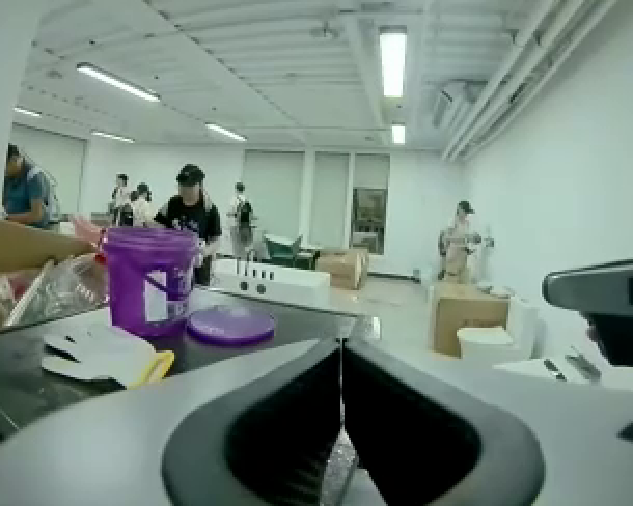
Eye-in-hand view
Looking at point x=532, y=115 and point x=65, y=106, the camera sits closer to point x=532, y=115.
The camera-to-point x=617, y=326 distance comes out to 0.18 m.
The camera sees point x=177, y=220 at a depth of 2.18 m.
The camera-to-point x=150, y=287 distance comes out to 0.48 m.
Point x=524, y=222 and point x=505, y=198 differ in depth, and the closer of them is point x=524, y=222.
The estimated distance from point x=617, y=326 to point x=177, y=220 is 2.37 m.
